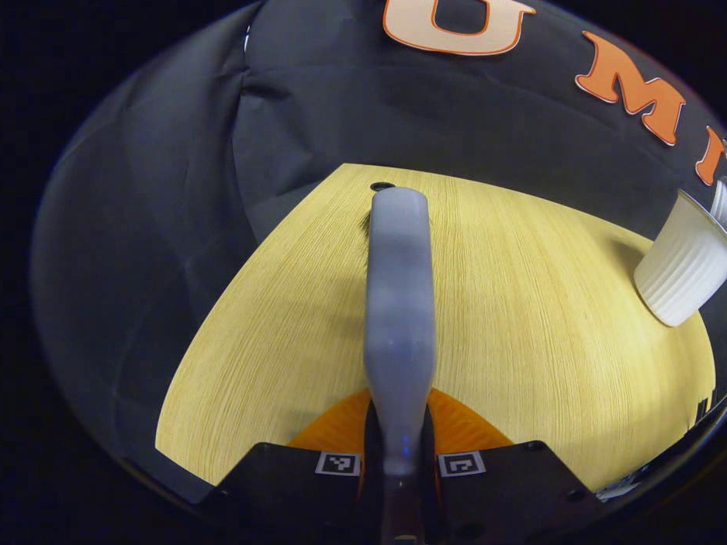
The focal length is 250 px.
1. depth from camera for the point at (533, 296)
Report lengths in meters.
0.294 m
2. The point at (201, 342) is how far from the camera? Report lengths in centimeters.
24.1 cm
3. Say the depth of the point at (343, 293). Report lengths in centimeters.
30.5 cm
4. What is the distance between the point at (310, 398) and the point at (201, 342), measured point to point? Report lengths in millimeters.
157 mm
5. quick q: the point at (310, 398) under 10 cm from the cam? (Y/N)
N
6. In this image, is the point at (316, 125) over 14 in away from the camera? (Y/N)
Y
